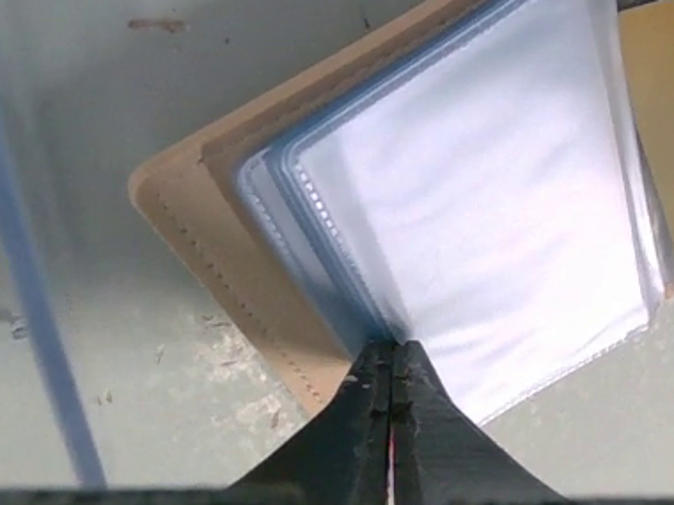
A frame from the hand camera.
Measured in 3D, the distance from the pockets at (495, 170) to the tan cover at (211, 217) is 5 centimeters.
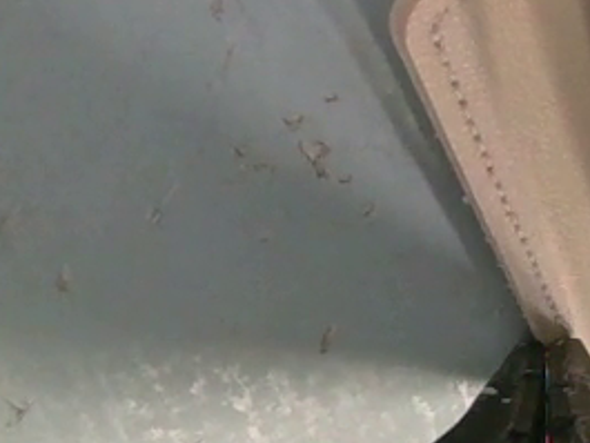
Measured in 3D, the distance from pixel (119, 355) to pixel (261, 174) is 3 centimeters.
